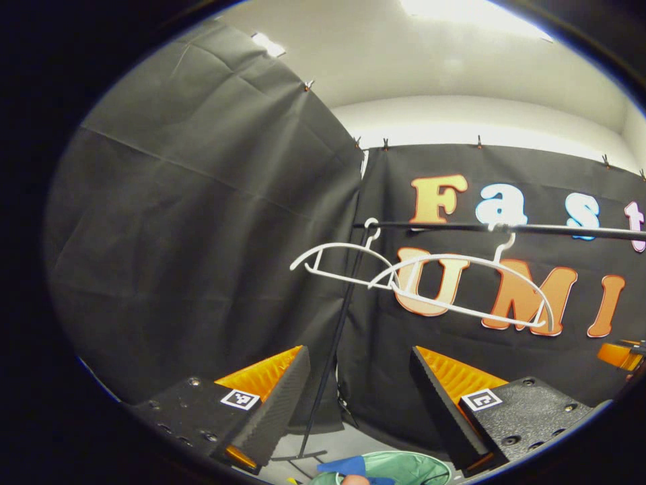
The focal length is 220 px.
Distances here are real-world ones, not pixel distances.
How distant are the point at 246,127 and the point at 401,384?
132.6 cm

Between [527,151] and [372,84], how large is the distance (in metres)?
2.064

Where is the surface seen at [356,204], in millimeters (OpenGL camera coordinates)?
(181, 242, -1172)

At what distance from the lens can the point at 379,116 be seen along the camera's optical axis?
2.091 m

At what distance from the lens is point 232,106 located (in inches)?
21.21

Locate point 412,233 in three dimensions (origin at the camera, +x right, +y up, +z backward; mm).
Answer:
(399, 48, -906)

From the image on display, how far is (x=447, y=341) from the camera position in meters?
0.666

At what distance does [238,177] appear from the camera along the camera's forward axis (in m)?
0.622

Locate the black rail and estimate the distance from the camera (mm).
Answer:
[527, 229], 233 mm

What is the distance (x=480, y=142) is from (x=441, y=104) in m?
1.427

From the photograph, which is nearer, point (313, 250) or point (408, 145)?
point (313, 250)

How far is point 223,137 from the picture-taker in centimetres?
54.7

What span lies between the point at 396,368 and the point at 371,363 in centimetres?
13.5

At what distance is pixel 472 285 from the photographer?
66.7 cm

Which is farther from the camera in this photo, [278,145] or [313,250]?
[278,145]

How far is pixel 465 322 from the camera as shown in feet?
2.106

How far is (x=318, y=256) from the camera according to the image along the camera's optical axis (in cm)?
48.2

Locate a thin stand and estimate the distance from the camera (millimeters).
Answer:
[327,368], 513 millimeters

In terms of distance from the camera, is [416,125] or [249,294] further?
[416,125]

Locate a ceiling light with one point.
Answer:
(473, 10)
